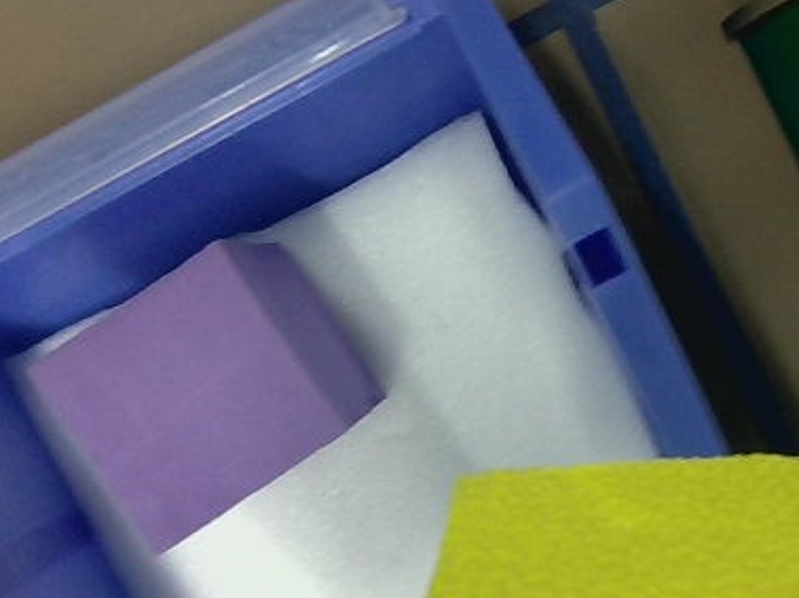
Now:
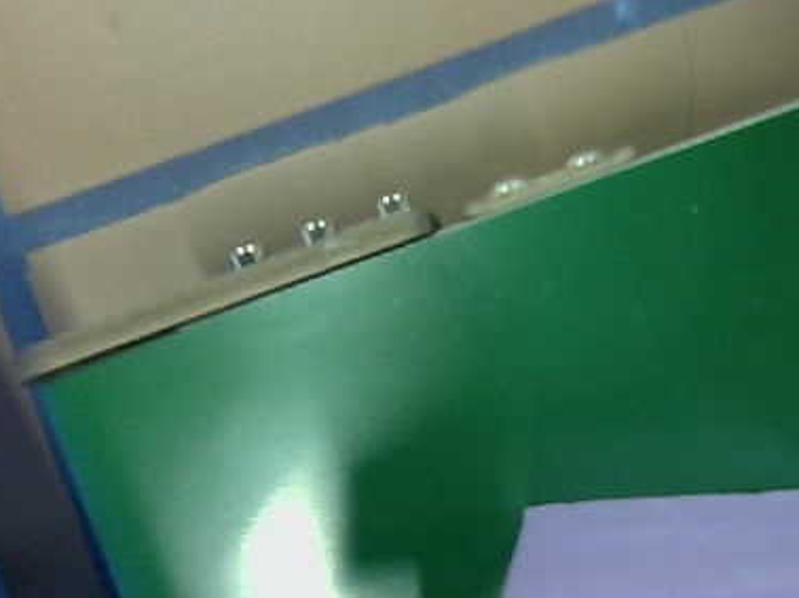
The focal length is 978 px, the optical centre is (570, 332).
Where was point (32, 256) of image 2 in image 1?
[598, 12]
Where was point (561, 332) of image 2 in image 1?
out of view
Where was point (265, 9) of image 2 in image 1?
out of view
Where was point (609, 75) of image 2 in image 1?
out of view
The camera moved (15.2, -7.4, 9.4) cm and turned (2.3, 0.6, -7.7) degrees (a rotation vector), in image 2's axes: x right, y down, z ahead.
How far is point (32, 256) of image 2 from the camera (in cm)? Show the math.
Match in image 1: (598, 12)
Lens distortion: small
With the camera's turn undone = (598, 12) rotated by (-2.3, -0.6, 7.7) degrees = (627, 61)
Shift in x = 627 - 32 = 595 px
Pixels from centre = 627 - 570 = 57 px
Depth = (focal length · move right - pixels from centre · move ahead) / shift = (978 · 15.2 - 57 · 9.4) / 595 = (14865.6 - 535.8) / 595 = 14329.8 / 595 = 24.1 cm
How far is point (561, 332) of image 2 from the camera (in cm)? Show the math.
Match in image 1: out of view, so can't triangulate
Estimated depth ≈ 17.1 cm
